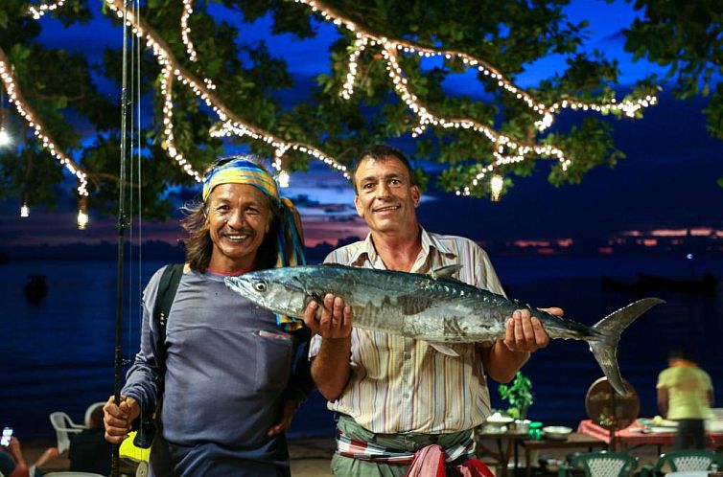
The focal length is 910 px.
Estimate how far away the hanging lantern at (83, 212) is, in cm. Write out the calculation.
Endpoints: (83, 195), (82, 230)
Actual size ≈ 32.5 cm
Size in the image = √((83 - 82)² + (230 - 195)²) = 35 px
Depth = focal length · actual size / size in the image = 910 · 32.5 / 35 = 845.0 cm
